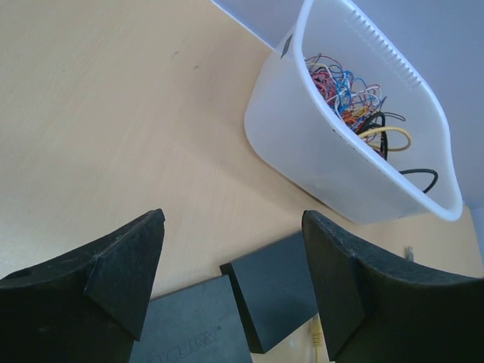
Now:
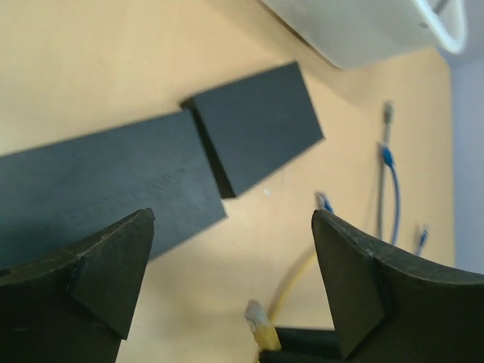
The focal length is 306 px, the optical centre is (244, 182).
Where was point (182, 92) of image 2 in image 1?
[222, 259]
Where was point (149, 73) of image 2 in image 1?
[199, 243]
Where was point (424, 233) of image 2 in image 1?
out of view
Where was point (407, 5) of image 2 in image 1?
[401, 189]
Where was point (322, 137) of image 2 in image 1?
hidden
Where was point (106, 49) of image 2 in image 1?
[170, 228]
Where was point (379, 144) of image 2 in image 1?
hidden
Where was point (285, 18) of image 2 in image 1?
[306, 189]
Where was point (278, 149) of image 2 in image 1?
[302, 304]
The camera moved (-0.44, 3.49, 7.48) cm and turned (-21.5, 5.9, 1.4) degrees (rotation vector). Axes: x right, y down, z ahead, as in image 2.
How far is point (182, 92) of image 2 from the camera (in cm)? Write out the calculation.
In image 1: (222, 259)
Lens distortion: small
Corrected for the turn = (222, 259) rotated by (21.5, -5.9, -1.4) degrees = (191, 143)
Disparity in y = 143 - 92 = 51 px
Pixels from centre = 143 - 182 = -39 px
Depth = (focal length * move down - pixels from centre * move ahead) / disparity = (306 * 3.49 - (-39) * 7.48) / 51 = (1067.94 - (-291.72)) / 51 = 1359.66 / 51 = 26.7 cm
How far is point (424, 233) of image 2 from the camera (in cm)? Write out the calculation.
In image 1: out of view, so can't triangulate
Depth by eye ~ 58.2 cm
